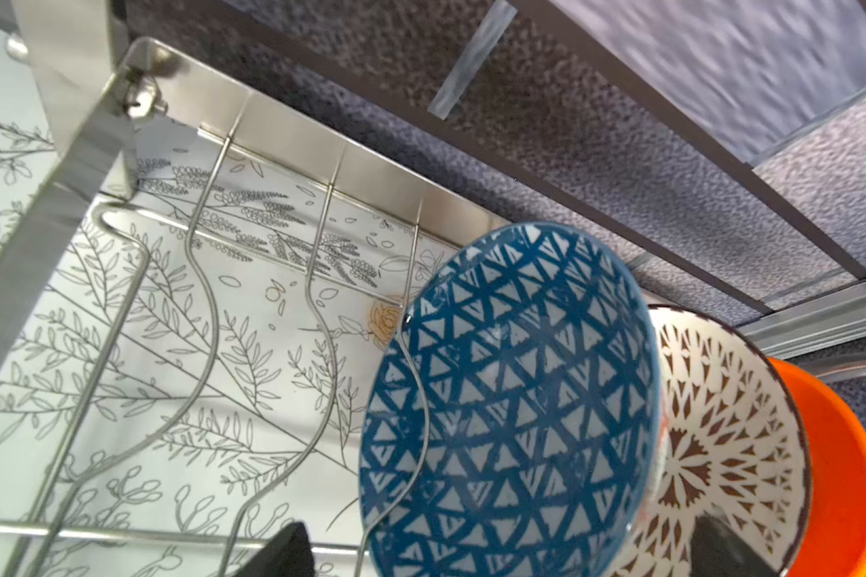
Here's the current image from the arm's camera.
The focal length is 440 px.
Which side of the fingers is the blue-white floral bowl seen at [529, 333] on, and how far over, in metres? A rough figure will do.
right: 0.01m
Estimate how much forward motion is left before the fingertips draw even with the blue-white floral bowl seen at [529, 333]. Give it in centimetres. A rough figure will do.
around 9cm
